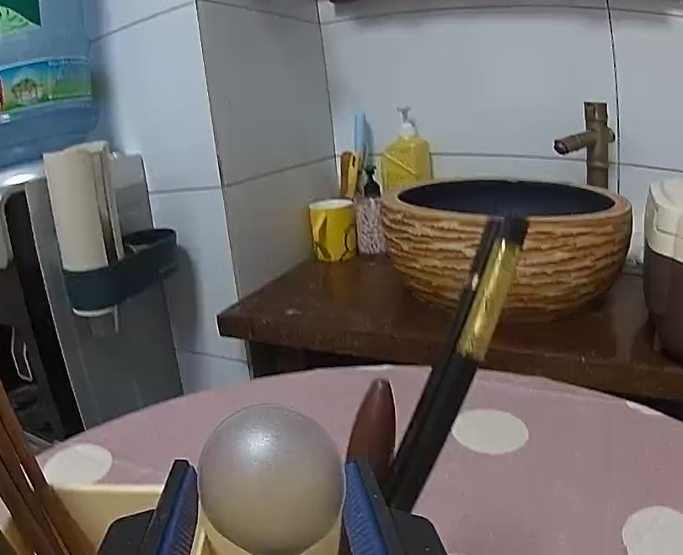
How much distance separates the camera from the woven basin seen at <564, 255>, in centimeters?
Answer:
58.4
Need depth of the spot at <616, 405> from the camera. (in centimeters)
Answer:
45.5
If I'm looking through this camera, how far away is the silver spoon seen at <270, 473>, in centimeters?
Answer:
10.6
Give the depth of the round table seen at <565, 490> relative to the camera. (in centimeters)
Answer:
35.4
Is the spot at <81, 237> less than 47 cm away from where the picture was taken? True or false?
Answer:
False
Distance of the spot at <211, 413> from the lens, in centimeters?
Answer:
49.5
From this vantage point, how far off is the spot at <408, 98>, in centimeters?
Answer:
100.8
